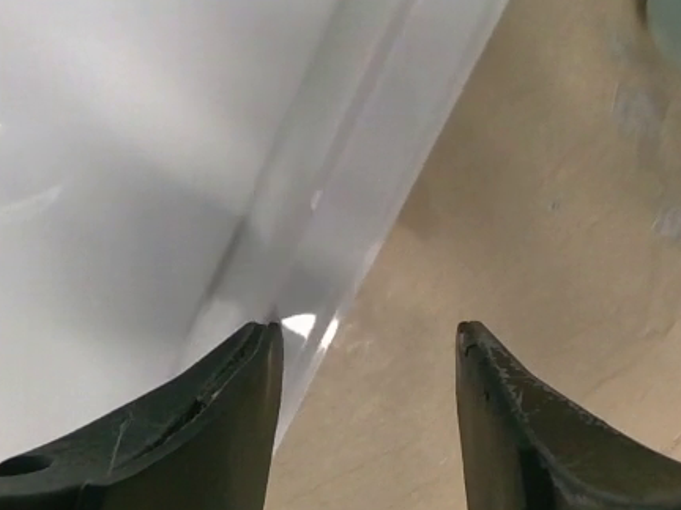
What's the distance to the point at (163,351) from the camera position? It's roughly 0.174 m from the lens.
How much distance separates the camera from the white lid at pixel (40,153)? The depth is 0.150 m.
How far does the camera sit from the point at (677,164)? Maybe 0.171 m.
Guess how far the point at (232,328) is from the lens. I'd estimate 0.174 m.
